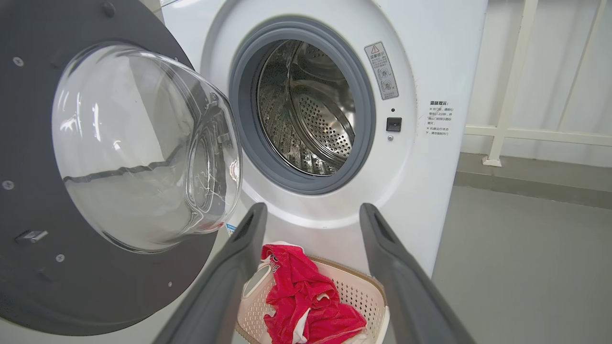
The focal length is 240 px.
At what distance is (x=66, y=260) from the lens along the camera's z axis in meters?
0.21

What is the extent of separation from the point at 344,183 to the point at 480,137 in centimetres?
87.5

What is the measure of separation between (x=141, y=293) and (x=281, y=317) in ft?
0.91

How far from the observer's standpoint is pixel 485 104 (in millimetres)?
958

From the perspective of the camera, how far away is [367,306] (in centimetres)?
48.9

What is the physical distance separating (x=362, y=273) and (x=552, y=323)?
1.415 ft

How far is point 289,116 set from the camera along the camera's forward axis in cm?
77.3

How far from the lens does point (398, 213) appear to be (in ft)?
1.31

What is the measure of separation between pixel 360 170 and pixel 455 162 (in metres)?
0.15

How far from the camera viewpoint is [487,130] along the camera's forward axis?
921mm

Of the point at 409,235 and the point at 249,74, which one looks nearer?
the point at 409,235

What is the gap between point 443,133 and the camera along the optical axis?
12.50 inches

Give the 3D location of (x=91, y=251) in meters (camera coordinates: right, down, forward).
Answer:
(-0.216, 0.084, 0.235)

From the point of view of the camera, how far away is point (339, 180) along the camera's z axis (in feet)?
1.51

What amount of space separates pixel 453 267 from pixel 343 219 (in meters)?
0.39

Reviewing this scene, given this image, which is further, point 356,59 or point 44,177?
point 356,59

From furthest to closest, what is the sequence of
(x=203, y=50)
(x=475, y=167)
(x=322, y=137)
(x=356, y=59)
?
(x=475, y=167)
(x=322, y=137)
(x=203, y=50)
(x=356, y=59)

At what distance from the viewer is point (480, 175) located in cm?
92.5

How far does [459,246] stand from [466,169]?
1.333 ft

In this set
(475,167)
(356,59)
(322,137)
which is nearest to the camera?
(356,59)

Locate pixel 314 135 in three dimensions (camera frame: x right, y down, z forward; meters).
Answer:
(0.043, -0.116, 0.787)

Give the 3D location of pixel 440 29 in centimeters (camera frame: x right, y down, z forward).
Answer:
(16.8, -16.9, 27.4)

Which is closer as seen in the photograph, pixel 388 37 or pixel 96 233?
pixel 96 233
